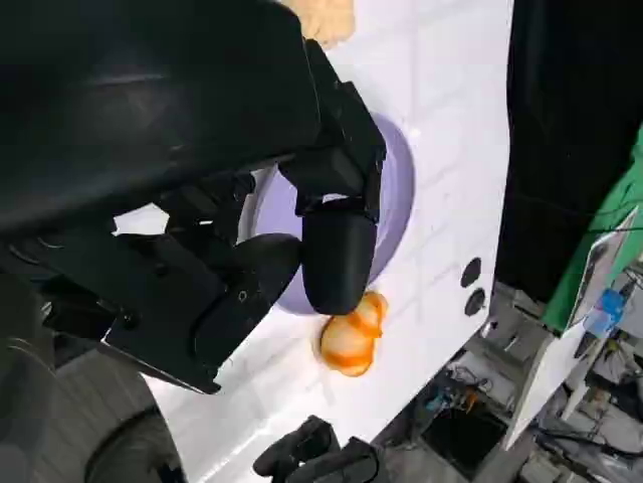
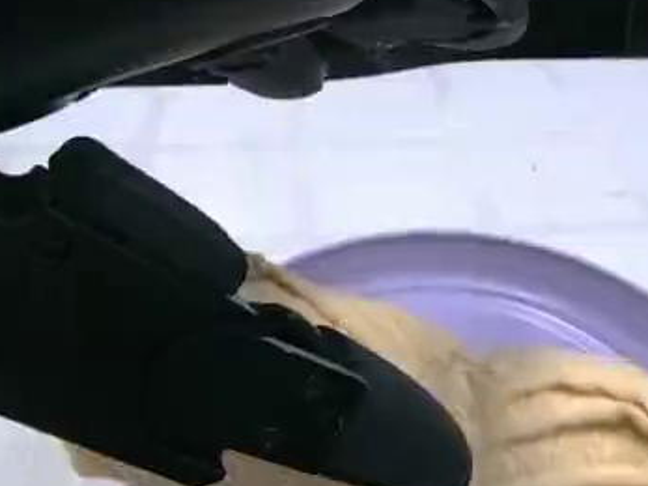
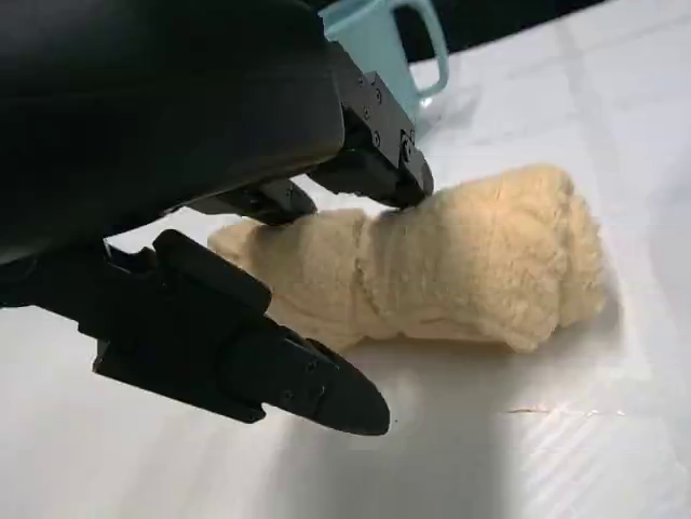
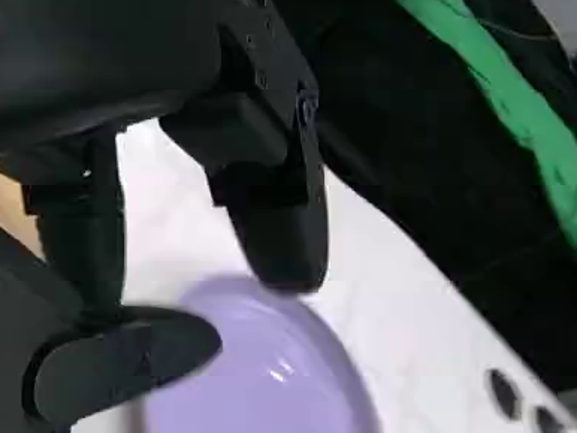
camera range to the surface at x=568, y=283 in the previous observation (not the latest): 14.0 cm
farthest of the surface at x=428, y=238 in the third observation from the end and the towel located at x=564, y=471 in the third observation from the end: The surface at x=428, y=238 in the third observation from the end
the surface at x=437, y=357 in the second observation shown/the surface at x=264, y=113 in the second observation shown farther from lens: The surface at x=264, y=113 in the second observation shown
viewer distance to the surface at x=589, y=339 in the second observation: 28.2 cm
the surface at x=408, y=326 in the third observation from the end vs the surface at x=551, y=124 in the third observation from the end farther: The surface at x=551, y=124 in the third observation from the end
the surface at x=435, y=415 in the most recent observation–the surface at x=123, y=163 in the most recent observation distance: 35.2 cm
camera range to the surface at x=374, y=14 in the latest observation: 83.8 cm
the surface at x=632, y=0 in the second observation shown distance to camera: 74.7 cm
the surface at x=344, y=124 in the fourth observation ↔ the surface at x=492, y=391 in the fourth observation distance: 45.4 cm
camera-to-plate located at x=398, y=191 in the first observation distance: 42.2 cm
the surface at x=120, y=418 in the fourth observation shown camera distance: 30.8 cm
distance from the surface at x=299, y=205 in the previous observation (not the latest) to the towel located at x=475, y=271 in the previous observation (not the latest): 7.1 cm
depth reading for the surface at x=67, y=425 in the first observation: 104.9 cm
